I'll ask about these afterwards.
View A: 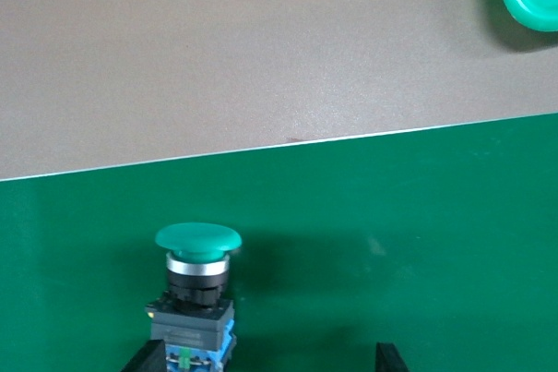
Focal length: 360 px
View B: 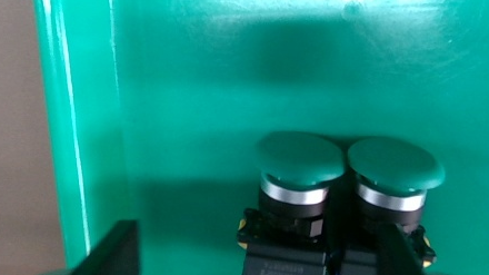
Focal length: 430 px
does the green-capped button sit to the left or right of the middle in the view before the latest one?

left

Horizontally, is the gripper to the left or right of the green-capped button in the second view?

left

